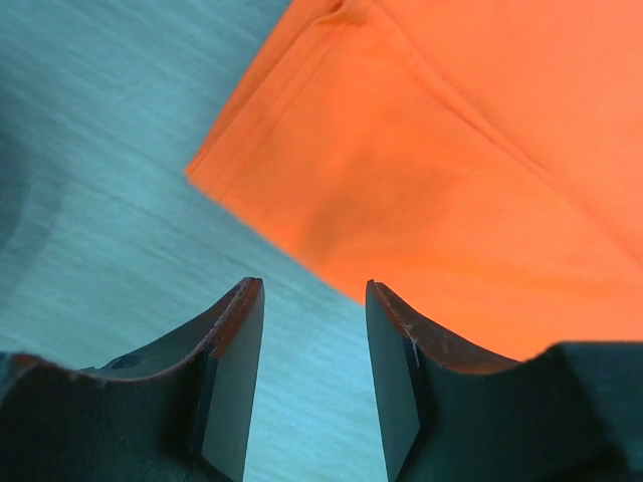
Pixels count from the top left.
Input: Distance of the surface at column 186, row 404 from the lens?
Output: 6.6 cm.
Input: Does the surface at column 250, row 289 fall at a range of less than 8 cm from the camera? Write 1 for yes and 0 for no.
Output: 0
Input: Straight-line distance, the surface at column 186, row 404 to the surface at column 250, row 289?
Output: That's roughly 6.8 cm.
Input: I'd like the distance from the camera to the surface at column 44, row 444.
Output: Around 3.7 cm.
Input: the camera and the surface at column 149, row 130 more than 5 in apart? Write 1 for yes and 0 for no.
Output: 1
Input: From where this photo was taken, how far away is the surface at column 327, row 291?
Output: The surface at column 327, row 291 sits about 21.3 cm away.
